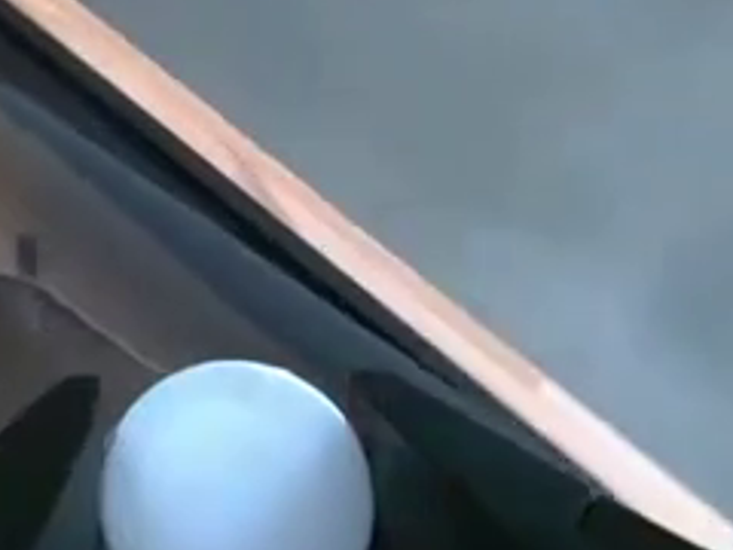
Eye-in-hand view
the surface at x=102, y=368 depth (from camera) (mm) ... 267
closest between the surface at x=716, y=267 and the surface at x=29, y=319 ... surface at x=29, y=319
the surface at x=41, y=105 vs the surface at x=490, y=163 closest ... surface at x=41, y=105
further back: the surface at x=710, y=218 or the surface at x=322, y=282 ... surface at x=710, y=218
